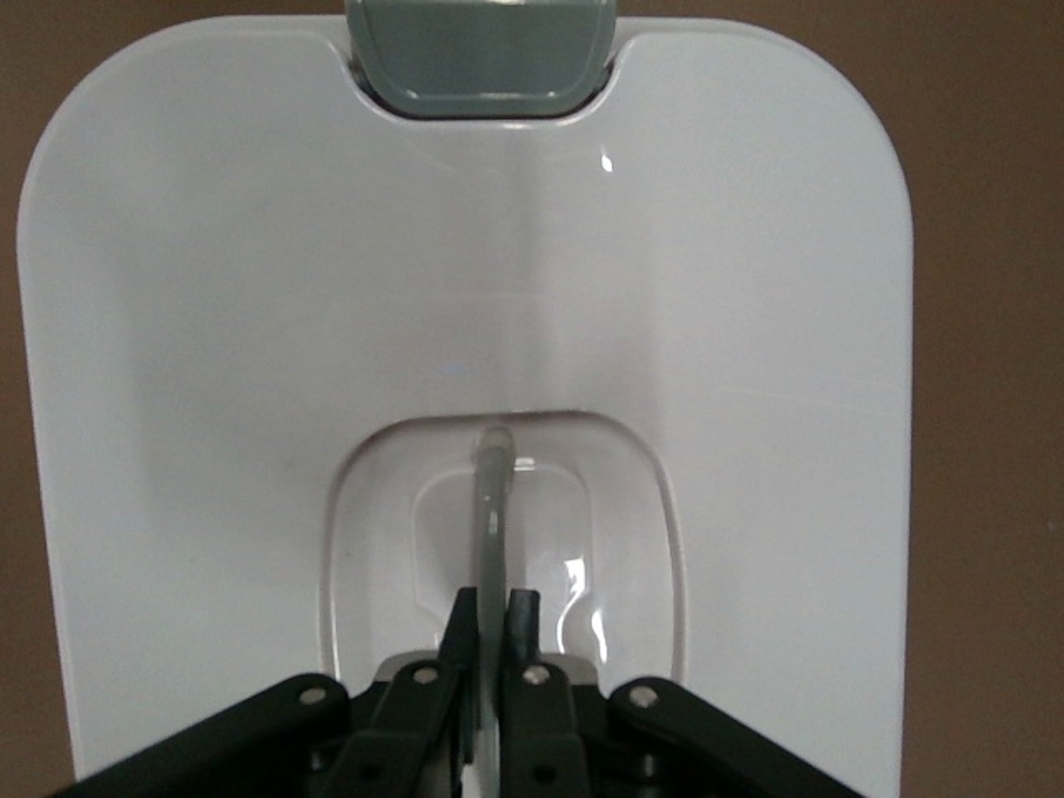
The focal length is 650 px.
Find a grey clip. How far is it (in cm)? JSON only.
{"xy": [441, 59], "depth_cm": 14.7}
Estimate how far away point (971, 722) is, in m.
0.352
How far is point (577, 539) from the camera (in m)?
0.182
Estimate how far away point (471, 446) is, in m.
0.173
